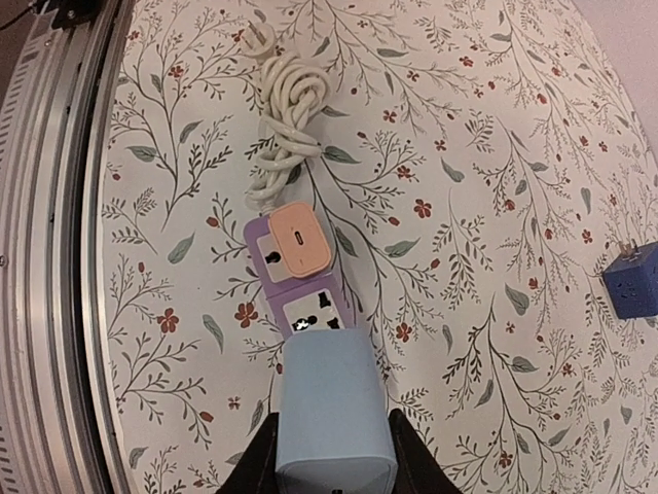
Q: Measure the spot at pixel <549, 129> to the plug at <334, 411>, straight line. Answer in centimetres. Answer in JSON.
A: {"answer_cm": 40.1}
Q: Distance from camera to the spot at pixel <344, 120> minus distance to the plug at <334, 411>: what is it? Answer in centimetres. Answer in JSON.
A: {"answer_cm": 23.0}
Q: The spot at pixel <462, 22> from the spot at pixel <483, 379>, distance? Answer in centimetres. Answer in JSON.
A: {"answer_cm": 40.6}
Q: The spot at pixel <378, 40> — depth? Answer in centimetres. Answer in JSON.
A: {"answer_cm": 33.2}
